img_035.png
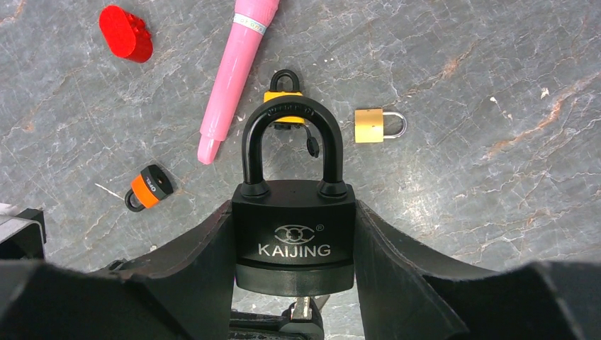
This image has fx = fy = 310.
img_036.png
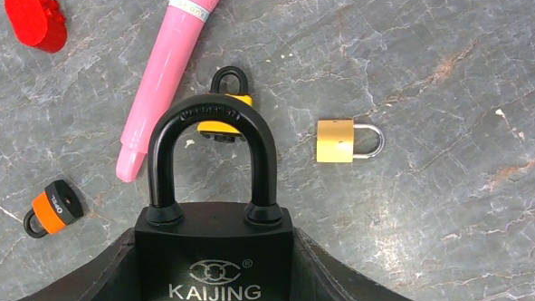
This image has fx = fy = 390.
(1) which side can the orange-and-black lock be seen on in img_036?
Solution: Left
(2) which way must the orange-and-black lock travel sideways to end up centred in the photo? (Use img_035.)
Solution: Right
